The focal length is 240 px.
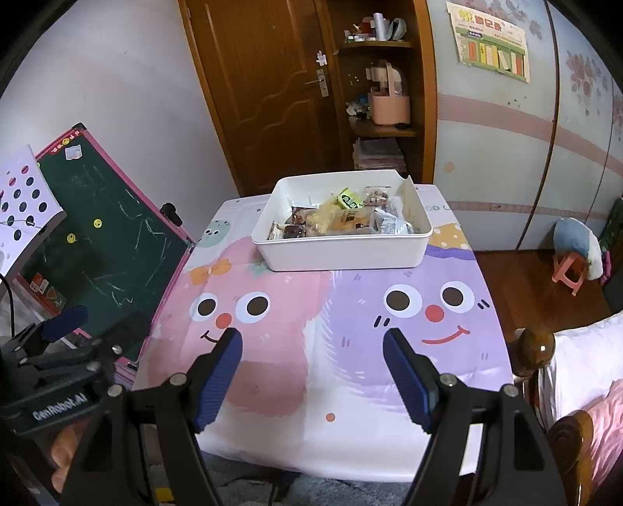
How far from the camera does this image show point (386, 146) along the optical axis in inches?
48.90

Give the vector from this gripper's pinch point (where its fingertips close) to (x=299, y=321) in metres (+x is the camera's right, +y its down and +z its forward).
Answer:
(-0.023, 0.050, 0.254)

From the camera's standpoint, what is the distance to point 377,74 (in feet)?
2.497

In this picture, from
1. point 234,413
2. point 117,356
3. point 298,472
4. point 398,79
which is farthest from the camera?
point 398,79

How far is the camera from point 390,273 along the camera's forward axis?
41.5cm

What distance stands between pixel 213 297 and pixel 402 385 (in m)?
0.435

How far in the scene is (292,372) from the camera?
0.324 m

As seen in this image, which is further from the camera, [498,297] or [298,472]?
[498,297]

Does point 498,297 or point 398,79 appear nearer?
point 398,79

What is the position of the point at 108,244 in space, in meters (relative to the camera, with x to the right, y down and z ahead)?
(-0.608, -0.071, 0.514)

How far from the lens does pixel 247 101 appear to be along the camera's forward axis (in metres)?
1.266

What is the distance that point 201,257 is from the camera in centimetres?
54.8

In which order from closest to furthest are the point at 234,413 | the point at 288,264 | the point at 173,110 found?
the point at 234,413
the point at 288,264
the point at 173,110

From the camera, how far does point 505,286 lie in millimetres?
1039

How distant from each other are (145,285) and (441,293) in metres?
0.785

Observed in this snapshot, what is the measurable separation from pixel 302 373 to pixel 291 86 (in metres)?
1.571

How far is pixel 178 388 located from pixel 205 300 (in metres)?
0.415

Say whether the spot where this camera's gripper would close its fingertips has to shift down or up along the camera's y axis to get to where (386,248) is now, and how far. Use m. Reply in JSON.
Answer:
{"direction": "up", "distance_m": 0.068}

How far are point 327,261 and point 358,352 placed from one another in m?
0.164

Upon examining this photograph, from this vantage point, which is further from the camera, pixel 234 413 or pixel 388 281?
pixel 388 281

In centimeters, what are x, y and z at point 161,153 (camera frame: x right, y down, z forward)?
(-78.0, -59.6, 94.5)

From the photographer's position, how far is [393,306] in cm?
36.8

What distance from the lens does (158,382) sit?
331 mm

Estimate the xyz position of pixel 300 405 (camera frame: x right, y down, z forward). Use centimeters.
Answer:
(-1.6, 18.8, 28.8)

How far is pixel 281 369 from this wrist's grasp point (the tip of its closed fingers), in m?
0.236

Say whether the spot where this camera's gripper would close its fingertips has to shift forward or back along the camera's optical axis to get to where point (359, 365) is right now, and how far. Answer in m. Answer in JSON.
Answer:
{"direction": "forward", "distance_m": 0.185}

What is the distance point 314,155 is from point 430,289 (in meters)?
1.455
